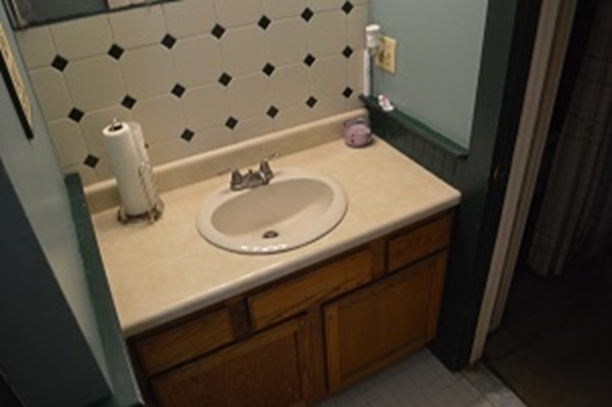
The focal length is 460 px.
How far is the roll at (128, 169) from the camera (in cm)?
141.0
